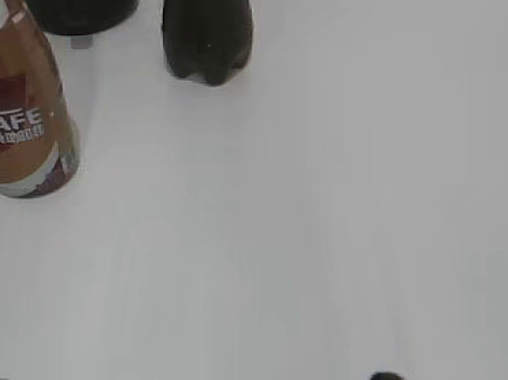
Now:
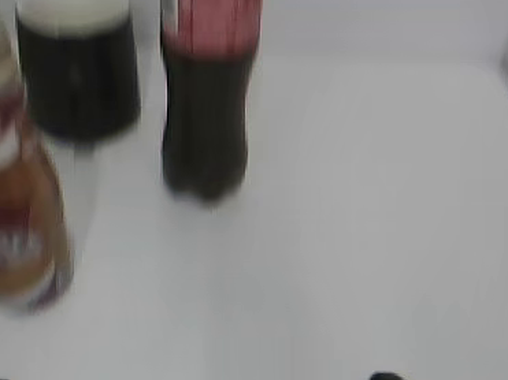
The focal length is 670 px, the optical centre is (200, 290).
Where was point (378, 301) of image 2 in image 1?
[396, 166]
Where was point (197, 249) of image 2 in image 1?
[204, 128]
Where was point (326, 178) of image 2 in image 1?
[337, 47]
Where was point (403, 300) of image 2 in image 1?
[422, 162]
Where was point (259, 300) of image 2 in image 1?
[271, 173]
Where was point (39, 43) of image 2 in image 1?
out of view
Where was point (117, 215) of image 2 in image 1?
[119, 100]
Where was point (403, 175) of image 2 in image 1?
[419, 38]
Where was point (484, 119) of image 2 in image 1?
out of view
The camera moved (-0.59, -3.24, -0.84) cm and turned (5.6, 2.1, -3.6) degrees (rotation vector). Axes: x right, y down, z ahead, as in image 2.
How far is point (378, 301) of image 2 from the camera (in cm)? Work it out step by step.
In image 1: (396, 166)
Lens distortion: small
With the camera's turn undone = (396, 166) rotated by (-5.6, -2.1, 3.6) degrees = (373, 245)
Shift in y = 245 - 301 = -56 px
Pixels from centre = 245 - 290 = -45 px
Depth = (focal length * move down - pixels from centre * move ahead) / shift = (670 * (-3.24) - (-45) * (-0.84)) / (-56) = (-2170.8 - 37.8) / (-56) = -2208.6 / (-56) = 39.4 cm
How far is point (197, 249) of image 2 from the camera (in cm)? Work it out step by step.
In image 1: (204, 128)
Lens distortion: small
With the camera's turn undone = (204, 128) rotated by (-5.6, -2.1, 3.6) degrees = (188, 196)
Shift in y = 196 - 249 = -53 px
Pixels from centre = 196 - 290 = -94 px
Depth = (focal length * move down - pixels from centre * move ahead) / shift = (670 * (-3.24) - (-94) * (-0.84)) / (-53) = (-2170.8 - 78.96) / (-53) = -2249.76 / (-53) = 42.4 cm
